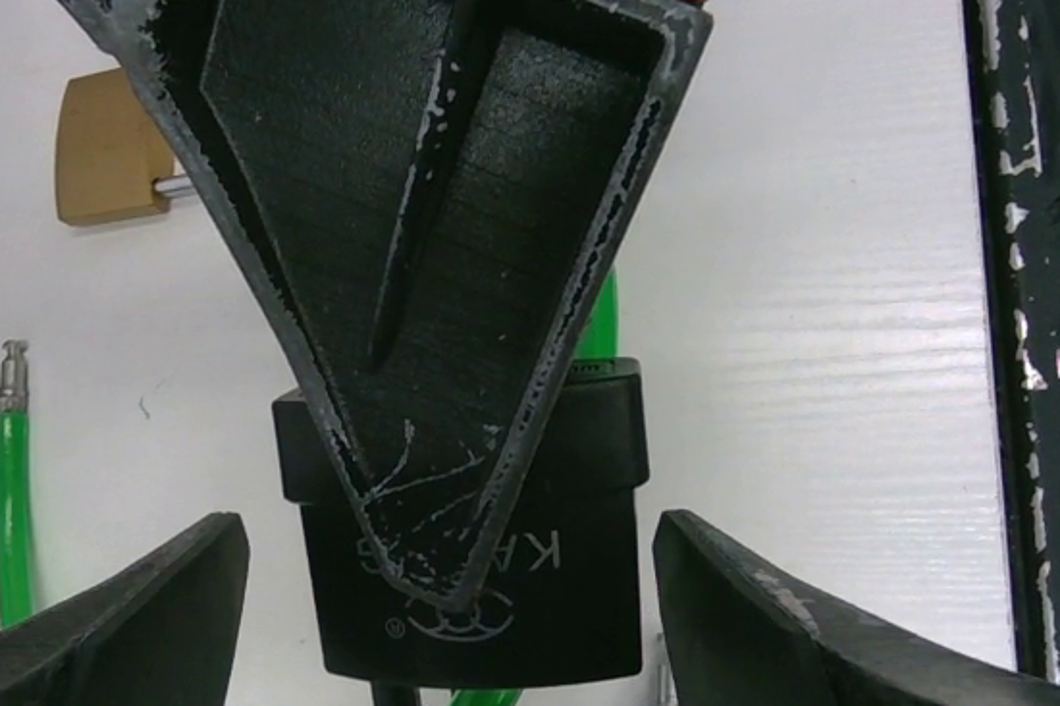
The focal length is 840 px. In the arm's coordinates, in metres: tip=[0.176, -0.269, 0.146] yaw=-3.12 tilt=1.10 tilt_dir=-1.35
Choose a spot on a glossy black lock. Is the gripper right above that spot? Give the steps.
Glossy black lock: pixel (548, 633)
Where the gripper would land: (451, 529)
Error right in the picture: about 0.023 m
Error up in the picture: about -0.017 m
Picture right, in the arm's axes = (cos(yaw), sin(yaw)) = (cos(-3.12), sin(-3.12)) = (-1.000, -0.022)
Picture up, in the arm's axes = (-sin(yaw), cos(yaw)) = (0.022, -1.000)
Move = error right * picture right + error up * picture up = 0.023 * (-1.000, -0.022) + (-0.017) * (0.022, -1.000) = (-0.023, 0.016) m
Goal = tip + move = (0.176, -0.269) + (-0.023, 0.016) = (0.153, -0.253) m
Distance to move = sqrt((-0.023)^2 + 0.016^2) = 0.028 m
Lined up (within 0.02 m)? 0.028 >= 0.02, so no
